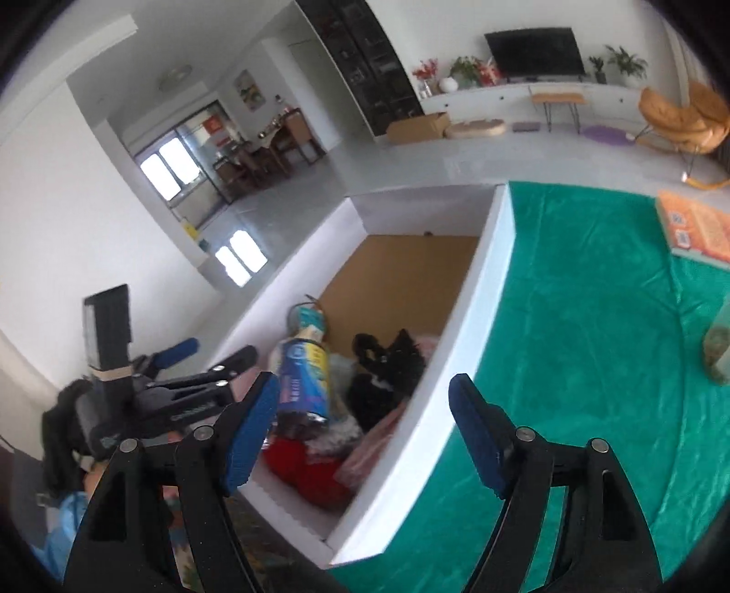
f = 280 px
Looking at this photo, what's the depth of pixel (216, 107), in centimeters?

374.3 cm.

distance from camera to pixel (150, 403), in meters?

0.139 m.

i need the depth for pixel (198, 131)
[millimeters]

3699 mm.

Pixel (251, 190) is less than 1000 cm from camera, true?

Yes.

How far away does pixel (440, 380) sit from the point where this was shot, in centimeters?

19.7 cm.

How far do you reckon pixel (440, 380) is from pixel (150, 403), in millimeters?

206 mm.

